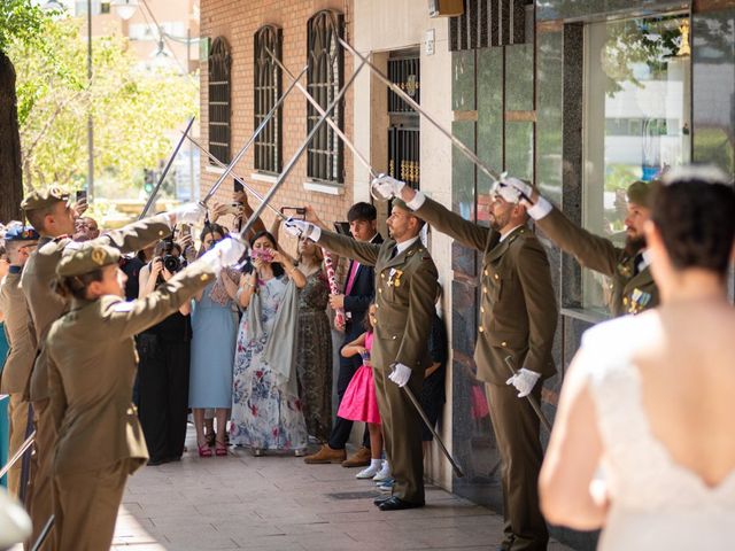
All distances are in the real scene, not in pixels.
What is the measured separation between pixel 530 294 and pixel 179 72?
126ft

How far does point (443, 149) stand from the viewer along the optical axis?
9133mm

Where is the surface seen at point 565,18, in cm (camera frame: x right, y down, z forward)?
(100, -130, 754)

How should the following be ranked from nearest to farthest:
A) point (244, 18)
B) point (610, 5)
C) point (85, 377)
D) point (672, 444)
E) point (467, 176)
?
point (672, 444) < point (85, 377) < point (610, 5) < point (467, 176) < point (244, 18)

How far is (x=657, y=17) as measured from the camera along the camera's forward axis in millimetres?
6934

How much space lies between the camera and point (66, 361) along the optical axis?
18.6ft

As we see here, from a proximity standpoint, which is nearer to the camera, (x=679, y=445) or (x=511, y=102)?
(x=679, y=445)

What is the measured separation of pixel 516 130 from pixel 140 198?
41149 mm

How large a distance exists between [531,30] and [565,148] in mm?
786

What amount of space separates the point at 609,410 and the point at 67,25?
101ft

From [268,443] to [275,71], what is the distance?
469 cm

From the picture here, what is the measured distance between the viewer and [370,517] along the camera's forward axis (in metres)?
8.41

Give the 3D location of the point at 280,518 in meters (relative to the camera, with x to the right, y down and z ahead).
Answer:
(-0.49, 1.37, 8.43)

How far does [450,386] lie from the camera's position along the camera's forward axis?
9039mm

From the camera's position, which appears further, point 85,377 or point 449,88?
point 449,88

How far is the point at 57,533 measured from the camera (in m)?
5.88

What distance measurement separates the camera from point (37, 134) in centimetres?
3203

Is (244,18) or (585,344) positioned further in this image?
(244,18)

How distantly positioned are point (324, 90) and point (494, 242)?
4.85 m

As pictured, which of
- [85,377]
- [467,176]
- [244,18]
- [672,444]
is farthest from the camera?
[244,18]

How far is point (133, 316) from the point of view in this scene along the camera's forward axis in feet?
18.4

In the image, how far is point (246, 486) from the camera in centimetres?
936

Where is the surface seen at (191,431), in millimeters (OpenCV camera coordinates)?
(-1367, 1207, 11594)
